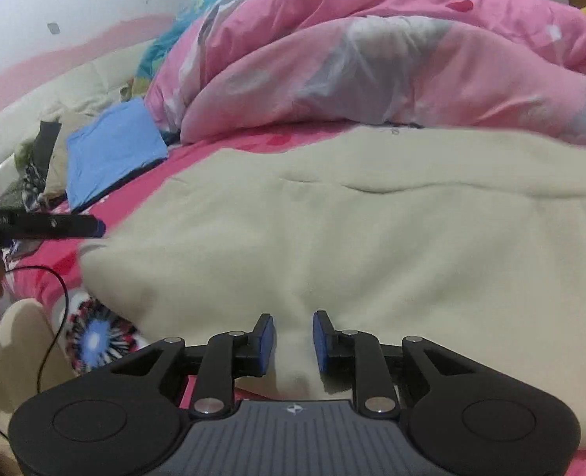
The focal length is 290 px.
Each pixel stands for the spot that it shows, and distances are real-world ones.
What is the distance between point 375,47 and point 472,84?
0.140m

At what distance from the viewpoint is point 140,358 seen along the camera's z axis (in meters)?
0.072

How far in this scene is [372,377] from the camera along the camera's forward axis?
0.065 metres

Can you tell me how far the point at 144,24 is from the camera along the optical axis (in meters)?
1.072

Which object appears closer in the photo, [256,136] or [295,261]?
[295,261]

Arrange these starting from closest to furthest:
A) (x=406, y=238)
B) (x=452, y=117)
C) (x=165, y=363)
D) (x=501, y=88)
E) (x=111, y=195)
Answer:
(x=165, y=363)
(x=406, y=238)
(x=501, y=88)
(x=452, y=117)
(x=111, y=195)

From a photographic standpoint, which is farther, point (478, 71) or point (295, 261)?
point (478, 71)

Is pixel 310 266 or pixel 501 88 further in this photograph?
pixel 501 88

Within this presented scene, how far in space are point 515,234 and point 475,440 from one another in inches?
5.63

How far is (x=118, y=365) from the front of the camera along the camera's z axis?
65 mm

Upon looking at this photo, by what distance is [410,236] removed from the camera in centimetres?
15.7

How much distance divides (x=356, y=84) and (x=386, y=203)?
28.2 cm

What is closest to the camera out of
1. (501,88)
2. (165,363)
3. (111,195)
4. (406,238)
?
(165,363)

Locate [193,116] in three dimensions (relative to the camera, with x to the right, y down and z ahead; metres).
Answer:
(-0.195, -0.240, 0.520)

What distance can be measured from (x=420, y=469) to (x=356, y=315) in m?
0.104

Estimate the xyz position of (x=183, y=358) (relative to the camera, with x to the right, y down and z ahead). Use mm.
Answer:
(-33, 36, 79)

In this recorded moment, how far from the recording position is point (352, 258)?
15.9 centimetres

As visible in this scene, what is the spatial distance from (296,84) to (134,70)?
1.130m

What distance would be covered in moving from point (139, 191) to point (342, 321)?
429 mm

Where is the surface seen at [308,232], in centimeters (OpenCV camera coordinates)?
(0.9, -0.3, 17.7)

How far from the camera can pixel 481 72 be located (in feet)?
0.894

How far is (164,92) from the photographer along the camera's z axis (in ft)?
1.783

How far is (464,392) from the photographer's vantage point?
0.053 meters
